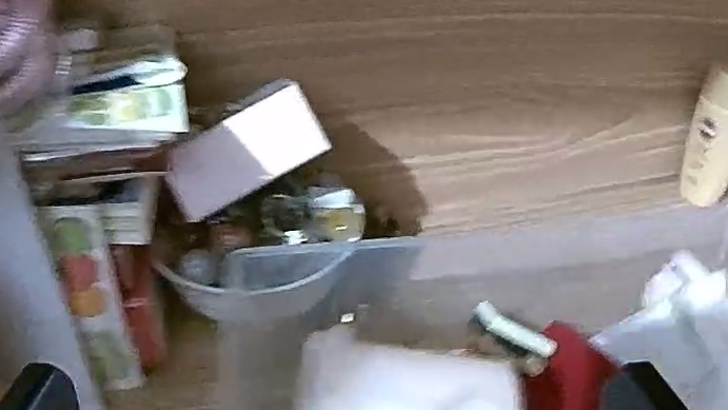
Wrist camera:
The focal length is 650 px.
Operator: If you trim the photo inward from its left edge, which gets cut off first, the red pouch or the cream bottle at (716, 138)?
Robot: the red pouch
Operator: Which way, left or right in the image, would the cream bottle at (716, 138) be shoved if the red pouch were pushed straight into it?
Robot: right
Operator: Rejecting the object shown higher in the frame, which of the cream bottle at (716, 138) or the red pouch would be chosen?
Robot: the red pouch
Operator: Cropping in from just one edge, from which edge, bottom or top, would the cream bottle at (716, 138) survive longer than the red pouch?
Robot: bottom
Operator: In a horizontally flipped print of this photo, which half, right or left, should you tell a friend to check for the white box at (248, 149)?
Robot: right
